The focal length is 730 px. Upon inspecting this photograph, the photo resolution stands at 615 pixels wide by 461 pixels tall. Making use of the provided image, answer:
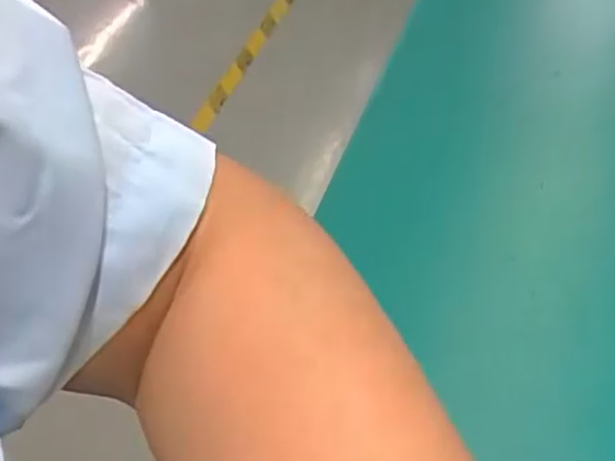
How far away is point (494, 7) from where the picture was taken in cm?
79.6

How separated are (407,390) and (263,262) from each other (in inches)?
2.22

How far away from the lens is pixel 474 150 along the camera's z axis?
1058 mm

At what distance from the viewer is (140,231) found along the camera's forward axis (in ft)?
0.674

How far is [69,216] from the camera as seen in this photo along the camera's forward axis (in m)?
0.183

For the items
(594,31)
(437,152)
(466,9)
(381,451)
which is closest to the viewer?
(381,451)

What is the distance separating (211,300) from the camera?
21.8cm

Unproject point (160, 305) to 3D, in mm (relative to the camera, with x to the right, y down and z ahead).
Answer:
(-44, 23, 219)

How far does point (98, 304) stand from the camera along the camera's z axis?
20.0 centimetres

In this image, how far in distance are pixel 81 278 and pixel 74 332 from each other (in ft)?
0.051

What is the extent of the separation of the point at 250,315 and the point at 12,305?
6.5cm

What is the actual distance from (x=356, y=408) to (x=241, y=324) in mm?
43

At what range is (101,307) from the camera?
201 millimetres

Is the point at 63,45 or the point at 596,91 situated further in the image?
the point at 596,91

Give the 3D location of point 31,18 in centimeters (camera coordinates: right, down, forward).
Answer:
(-7.5, -5.8, 20.6)

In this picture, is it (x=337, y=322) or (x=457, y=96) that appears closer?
(x=337, y=322)

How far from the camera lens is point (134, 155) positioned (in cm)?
21.3

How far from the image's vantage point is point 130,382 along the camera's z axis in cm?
23.8

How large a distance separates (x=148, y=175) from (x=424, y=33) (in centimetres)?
63.9

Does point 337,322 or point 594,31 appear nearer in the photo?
point 337,322

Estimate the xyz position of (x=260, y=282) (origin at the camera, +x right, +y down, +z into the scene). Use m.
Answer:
(-0.014, 0.016, 0.217)

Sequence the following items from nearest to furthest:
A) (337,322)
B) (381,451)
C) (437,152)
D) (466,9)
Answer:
(381,451) → (337,322) → (466,9) → (437,152)

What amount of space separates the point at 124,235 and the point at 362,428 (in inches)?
3.29
